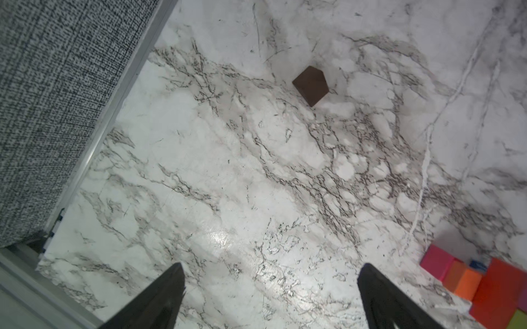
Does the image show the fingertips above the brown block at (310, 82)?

No.

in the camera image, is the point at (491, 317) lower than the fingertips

Yes.

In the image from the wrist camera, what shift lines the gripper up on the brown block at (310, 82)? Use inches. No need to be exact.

2 in right / 3 in up.

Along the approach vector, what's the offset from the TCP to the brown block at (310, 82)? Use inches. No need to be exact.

7 in.

